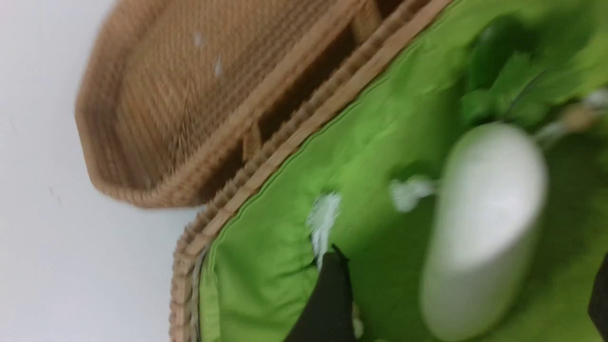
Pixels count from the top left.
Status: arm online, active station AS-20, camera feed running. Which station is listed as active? AS-20
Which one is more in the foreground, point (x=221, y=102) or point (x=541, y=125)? Point (x=541, y=125).
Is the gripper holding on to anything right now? No, the gripper doesn't appear to be holding anything.
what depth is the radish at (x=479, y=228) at 0.218 m.
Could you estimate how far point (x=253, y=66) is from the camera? 0.276 m.
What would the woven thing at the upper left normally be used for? Holding or carrying things
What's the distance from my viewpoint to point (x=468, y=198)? 0.221 m.
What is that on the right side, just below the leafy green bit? It is a smooth, white, rounded cylinder that looks like a white radish.
